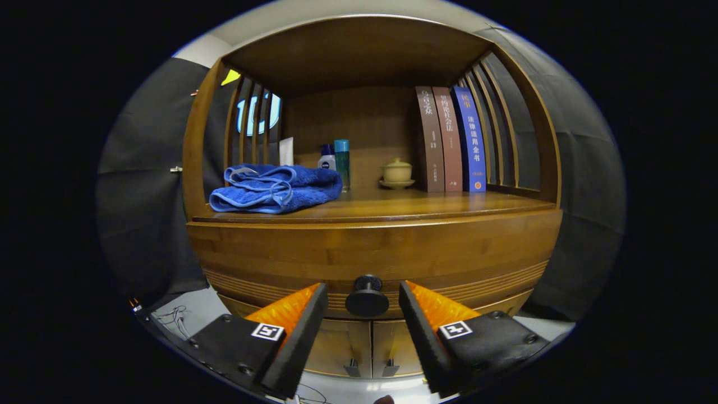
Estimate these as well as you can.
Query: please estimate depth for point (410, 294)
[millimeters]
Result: 119 millimeters from the camera.
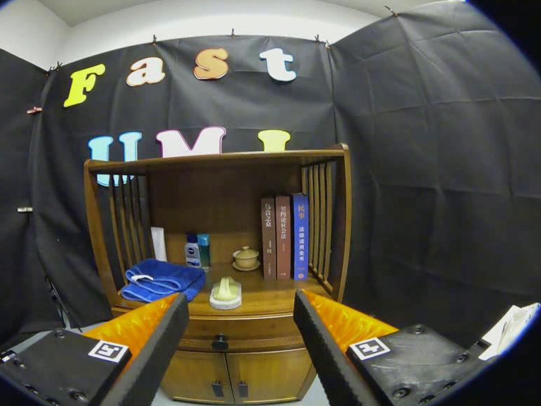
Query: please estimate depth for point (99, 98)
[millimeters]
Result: 933 millimeters from the camera.
